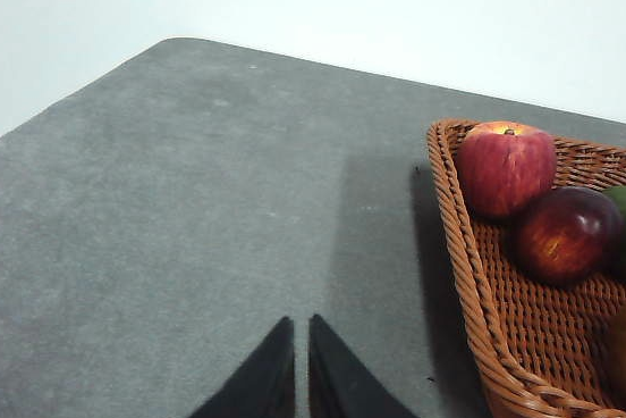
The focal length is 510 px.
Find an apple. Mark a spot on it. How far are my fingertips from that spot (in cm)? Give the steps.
Where the fingertips would meet: pixel (306, 331), depth ~ 12.3 cm
Apple: pixel (506, 158), depth ~ 35.9 cm
Forward = object depth - fingertip depth = 35.9 - 12.3 = 23.6 cm
Right of the fingertips ~ 14.1 cm
Down from the fingertips ~ -6.4 cm
Total distance = sqrt(forward**2 + right**2 + down**2) = sqrt(23.6**2 + 14.1**2 + (-6.4)**2) = 28.2 cm
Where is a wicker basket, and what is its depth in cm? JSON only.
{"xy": [534, 334], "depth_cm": 30.0}
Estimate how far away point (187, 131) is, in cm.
47.4
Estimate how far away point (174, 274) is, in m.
0.309
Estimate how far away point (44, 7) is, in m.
0.706
